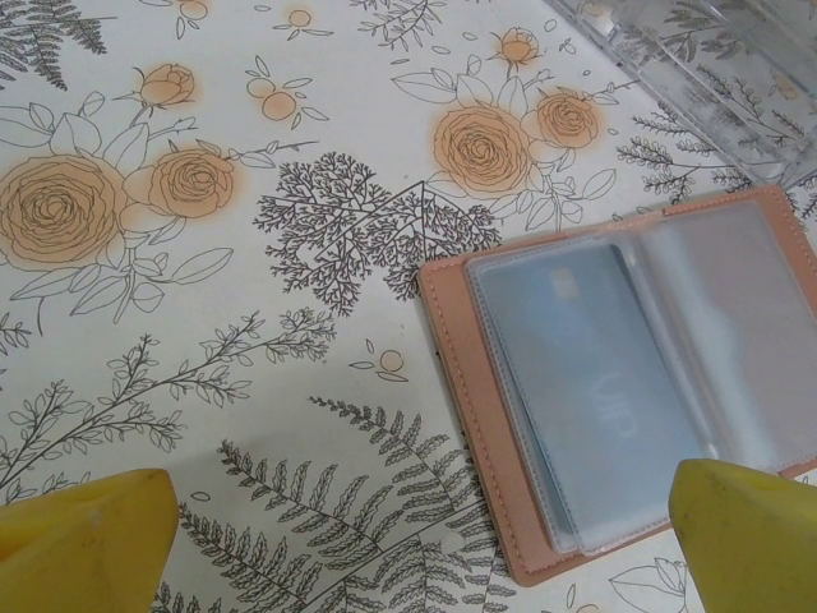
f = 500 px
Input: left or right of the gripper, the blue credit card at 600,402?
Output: The blue credit card at 600,402? right.
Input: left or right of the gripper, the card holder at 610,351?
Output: The card holder at 610,351? right.
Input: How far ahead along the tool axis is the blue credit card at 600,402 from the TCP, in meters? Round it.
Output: Still 0.06 meters.
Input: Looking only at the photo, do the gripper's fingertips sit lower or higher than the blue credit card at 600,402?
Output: In the photo, the gripper's fingertips appear lower than the blue credit card at 600,402.
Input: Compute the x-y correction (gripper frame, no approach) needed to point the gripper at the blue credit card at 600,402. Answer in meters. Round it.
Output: Shift 0.06 meters to the right and 0.03 meters down.
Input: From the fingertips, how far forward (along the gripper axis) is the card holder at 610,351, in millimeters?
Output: Approximately 75 millimeters.
